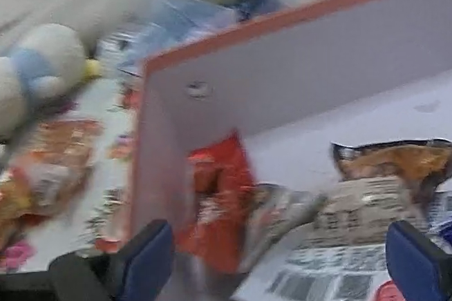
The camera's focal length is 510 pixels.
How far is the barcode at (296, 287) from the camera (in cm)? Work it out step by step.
True span: about 3.2 cm
Edges: (270, 285), (328, 290)
Apparent span = sqrt((328 - 270)^2 + (290 - 285)^2) = 58 px
Depth = focal length * true span / apparent span = 510 * 3.2 / 58 = 28.1 cm
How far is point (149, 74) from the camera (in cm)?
44.7
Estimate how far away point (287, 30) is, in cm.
45.8
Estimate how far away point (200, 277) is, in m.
0.365
